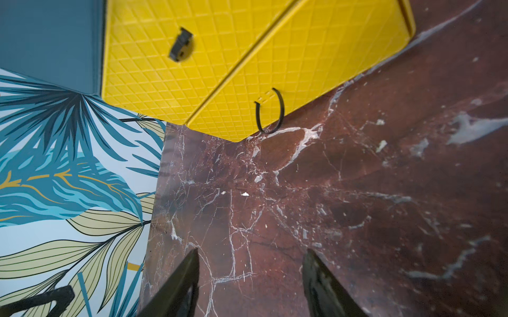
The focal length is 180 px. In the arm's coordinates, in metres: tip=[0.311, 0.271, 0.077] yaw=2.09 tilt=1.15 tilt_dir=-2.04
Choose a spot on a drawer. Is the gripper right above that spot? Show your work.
Drawer: at (330, 38)
Where the gripper would land: (319, 252)
Gap right in the picture ≈ 0.058 m
Gap up in the picture ≈ 0.109 m
Picture right, in the arm's axes = (cos(yaw), sin(yaw)) = (cos(2.09), sin(2.09)) = (-0.496, 0.868)
Picture up, in the arm's axes = (-sin(yaw), cos(yaw)) = (-0.868, -0.496)
Move = gap right * picture right + gap up * picture up = 0.058 * (-0.496, 0.868) + 0.109 * (-0.868, -0.496) = (-0.123, -0.004) m
Goal = tip + move = (0.311, 0.271) + (-0.123, -0.004) = (0.188, 0.267) m
Distance to move = sqrt((-0.123)^2 + (-0.004)^2) = 0.123 m
Lined up (within 0.02 m)? 0.123 >= 0.02, so no
